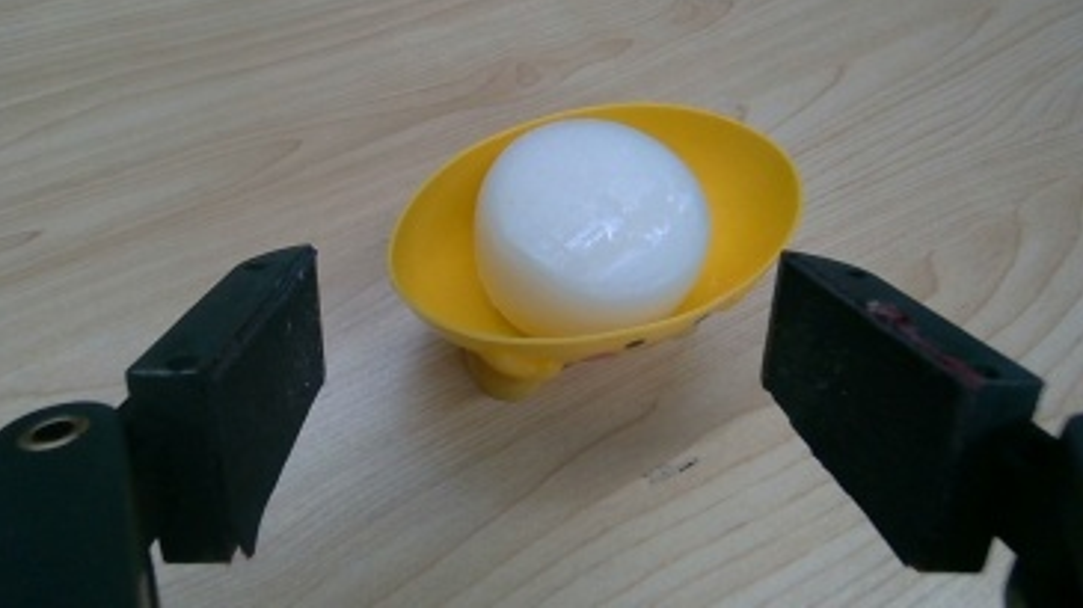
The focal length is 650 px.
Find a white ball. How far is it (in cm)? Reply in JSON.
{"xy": [591, 206], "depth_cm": 17.2}
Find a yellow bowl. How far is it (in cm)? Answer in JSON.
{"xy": [740, 164], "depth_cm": 20.5}
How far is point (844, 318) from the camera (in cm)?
8.2
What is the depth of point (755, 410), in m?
0.212
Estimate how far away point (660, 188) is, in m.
0.176
